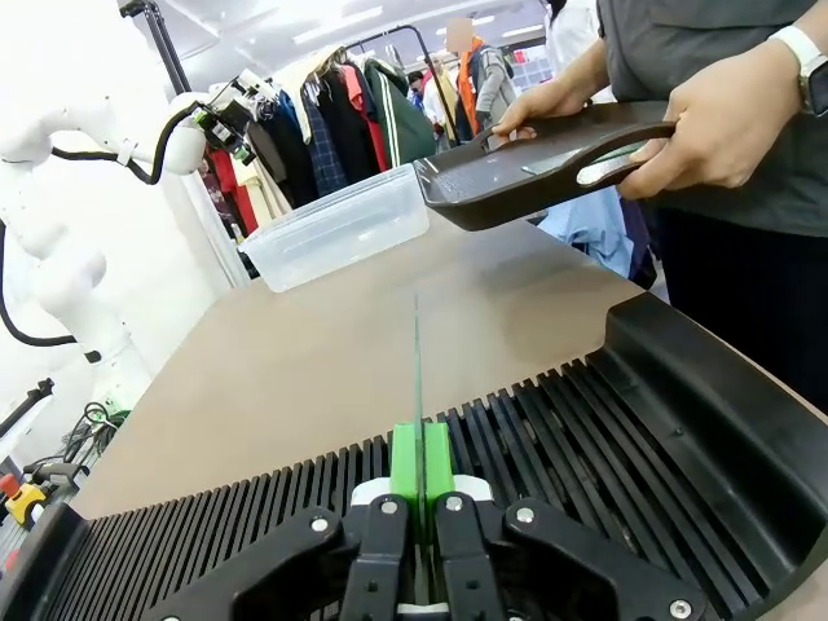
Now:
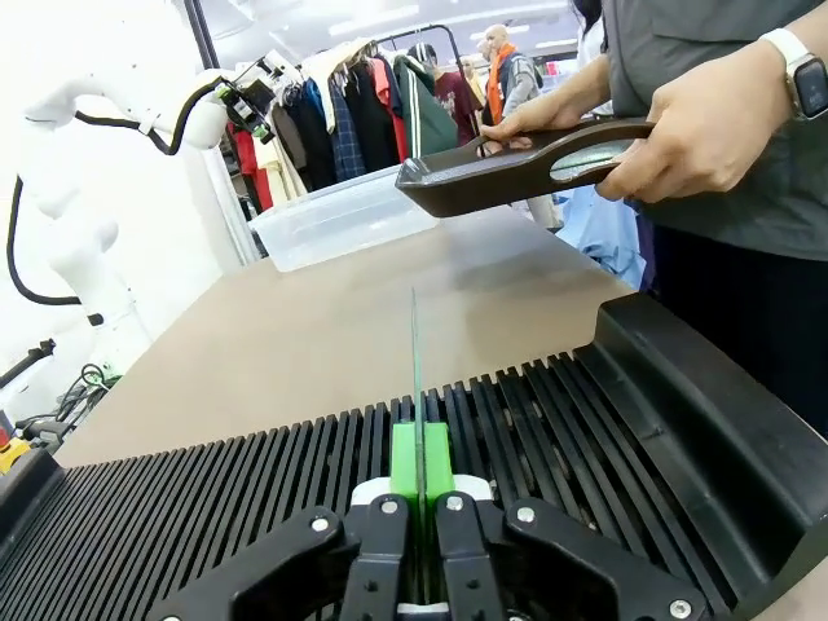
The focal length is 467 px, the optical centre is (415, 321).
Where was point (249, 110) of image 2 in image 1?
[227, 132]
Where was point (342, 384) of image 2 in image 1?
[357, 408]
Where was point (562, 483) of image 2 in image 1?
[591, 491]
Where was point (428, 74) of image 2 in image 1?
[400, 76]
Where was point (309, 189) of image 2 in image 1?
[292, 202]
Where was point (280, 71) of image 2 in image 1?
[254, 90]
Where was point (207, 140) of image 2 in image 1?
[187, 165]
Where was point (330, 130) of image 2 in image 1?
[307, 140]
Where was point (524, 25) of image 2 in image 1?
[489, 16]
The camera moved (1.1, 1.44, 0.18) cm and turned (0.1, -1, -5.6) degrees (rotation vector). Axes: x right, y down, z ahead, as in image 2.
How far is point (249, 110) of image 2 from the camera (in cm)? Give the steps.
In image 1: (227, 132)
Lens distortion: too large to triangulate
Depth ≈ 73.0 cm
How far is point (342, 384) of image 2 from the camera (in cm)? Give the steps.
In image 1: (357, 408)
Lens distortion: small
Without the rotation = (357, 408) rotated by (-0.1, 1, 5.6) degrees = (357, 403)
Disparity in y = 403 - 384 = 19 px
Pixels from centre = 403 - 321 = 82 px
Depth = (focal length × move down - pixels from centre × move ahead) / disparity = (467 × 1.44 - 82 × 0.18) / 19 = (672.48 - 14.76) / 19 = 657.72 / 19 = 34.6 cm
